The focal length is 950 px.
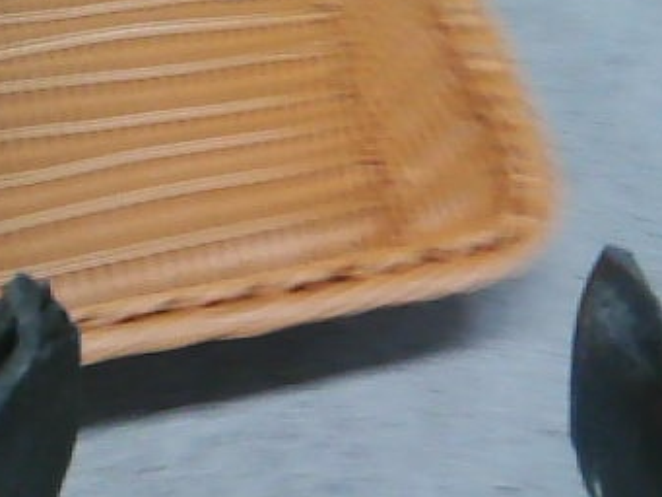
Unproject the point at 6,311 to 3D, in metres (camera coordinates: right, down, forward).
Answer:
(-0.034, 0.006, 0.101)

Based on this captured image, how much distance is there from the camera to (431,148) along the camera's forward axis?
307mm

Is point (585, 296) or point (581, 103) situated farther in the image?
point (581, 103)

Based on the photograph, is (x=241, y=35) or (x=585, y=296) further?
(x=241, y=35)

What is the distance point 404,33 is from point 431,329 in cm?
10.3

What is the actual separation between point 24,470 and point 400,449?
20.8 centimetres

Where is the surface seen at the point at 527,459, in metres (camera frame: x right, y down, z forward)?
(0.059, 0.063, 0.294)

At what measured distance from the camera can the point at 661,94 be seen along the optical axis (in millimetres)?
388

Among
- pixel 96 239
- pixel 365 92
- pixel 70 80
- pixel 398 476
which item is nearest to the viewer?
pixel 398 476

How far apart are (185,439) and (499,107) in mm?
138

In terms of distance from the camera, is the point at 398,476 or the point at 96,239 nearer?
the point at 398,476

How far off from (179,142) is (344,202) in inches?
2.63

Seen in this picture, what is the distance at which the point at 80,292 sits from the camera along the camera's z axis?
310 millimetres

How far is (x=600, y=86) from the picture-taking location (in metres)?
0.389

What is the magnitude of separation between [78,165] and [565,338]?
17.9 cm

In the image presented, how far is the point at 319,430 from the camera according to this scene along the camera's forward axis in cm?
29.7

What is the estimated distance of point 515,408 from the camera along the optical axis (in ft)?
0.993

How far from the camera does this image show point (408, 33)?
0.329 meters

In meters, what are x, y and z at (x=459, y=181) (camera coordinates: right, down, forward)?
(0.039, -0.020, 0.291)

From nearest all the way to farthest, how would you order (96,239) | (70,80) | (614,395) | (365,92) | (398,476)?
1. (614,395)
2. (398,476)
3. (96,239)
4. (365,92)
5. (70,80)

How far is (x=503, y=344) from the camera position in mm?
315

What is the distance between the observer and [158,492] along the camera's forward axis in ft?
0.937

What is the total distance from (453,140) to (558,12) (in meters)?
0.153
